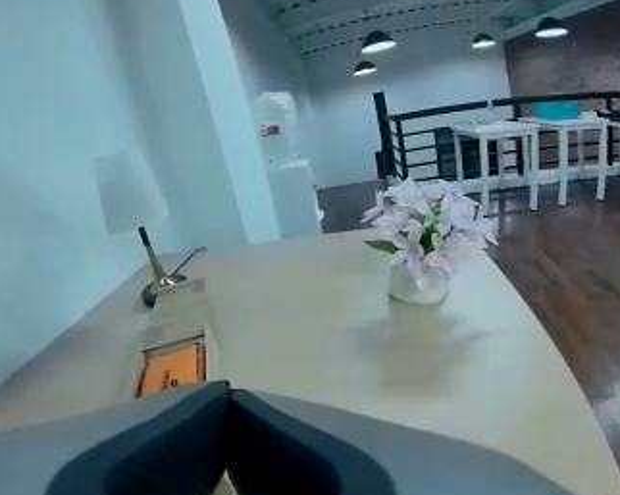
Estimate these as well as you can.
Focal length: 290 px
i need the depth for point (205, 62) Depth: 40.6 inches.
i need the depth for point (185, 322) That's 17.2 inches.
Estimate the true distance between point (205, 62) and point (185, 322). 43.3 inches or so.
